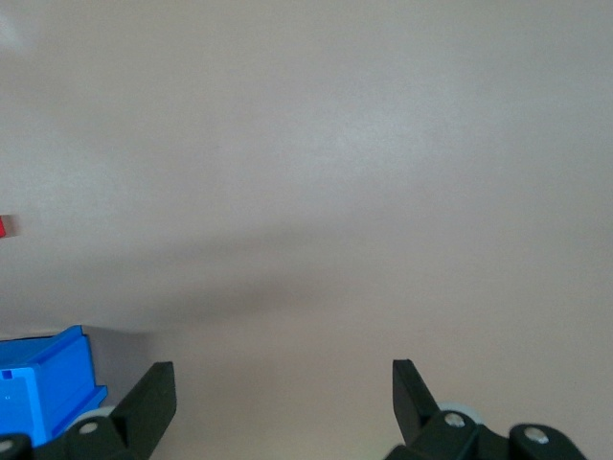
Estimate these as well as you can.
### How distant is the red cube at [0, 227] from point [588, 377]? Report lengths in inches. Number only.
41

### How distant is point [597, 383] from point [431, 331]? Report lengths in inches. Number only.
12

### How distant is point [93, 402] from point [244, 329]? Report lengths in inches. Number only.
11

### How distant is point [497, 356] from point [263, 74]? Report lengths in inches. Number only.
24

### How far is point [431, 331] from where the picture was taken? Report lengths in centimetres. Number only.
64

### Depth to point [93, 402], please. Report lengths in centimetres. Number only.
63

